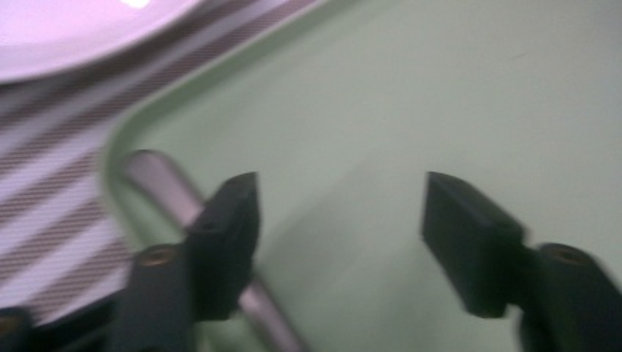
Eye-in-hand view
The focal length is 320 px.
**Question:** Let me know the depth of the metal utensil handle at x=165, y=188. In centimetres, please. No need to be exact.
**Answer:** I'd estimate 14 cm.

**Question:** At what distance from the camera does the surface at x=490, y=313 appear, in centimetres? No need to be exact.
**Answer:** Around 7 cm.

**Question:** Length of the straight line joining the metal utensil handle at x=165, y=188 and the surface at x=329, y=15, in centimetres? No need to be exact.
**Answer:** About 13 cm apart.

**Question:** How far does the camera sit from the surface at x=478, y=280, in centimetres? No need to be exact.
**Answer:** That's 7 cm.

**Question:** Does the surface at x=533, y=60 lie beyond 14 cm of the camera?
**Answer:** yes

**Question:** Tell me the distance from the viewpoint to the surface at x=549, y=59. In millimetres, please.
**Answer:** Somewhere near 183 mm.

